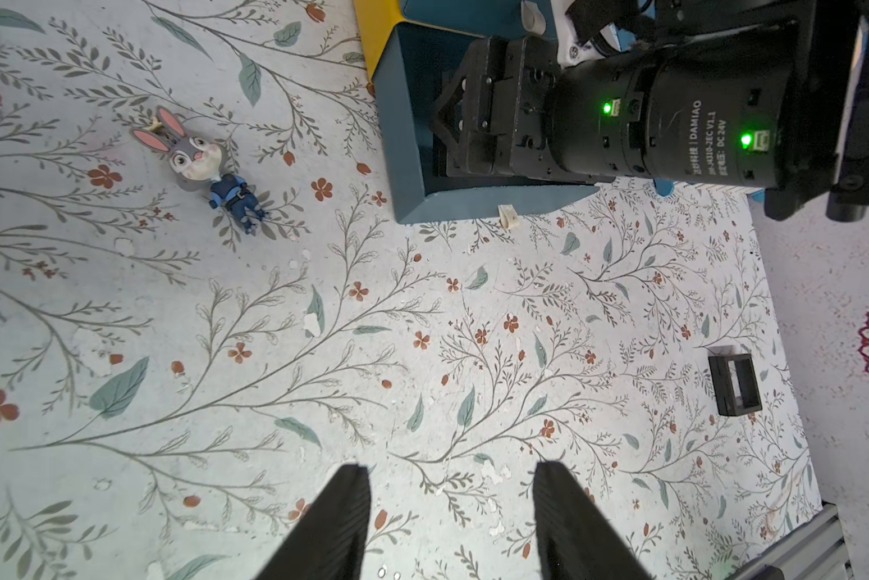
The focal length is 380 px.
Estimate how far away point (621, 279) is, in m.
0.444
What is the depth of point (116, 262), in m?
0.220
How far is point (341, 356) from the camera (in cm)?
26.9
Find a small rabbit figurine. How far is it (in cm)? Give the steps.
Pixel: (193, 155)
Edge pixels: (193, 180), (221, 150)
Apparent size = √((221 − 193)² + (180 − 150)²) = 41 px
True size ≈ 2.4 cm
Distance = focal length × true size / apparent size = 380 × 2.4 / 41 = 22.2 cm
